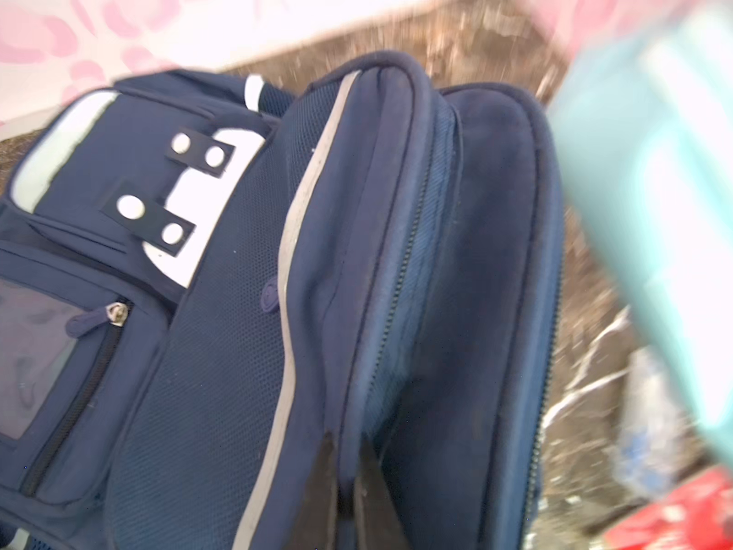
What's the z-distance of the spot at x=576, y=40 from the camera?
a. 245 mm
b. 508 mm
b. 508 mm
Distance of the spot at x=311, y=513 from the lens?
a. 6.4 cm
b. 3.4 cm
a. 6.4 cm
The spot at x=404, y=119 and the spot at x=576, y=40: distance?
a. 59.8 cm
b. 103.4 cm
a. 59.8 cm
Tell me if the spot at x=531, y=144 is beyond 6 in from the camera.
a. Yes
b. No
b. No
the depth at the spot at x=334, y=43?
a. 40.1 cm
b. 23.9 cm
a. 40.1 cm
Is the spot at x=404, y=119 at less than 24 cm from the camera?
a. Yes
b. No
a. Yes
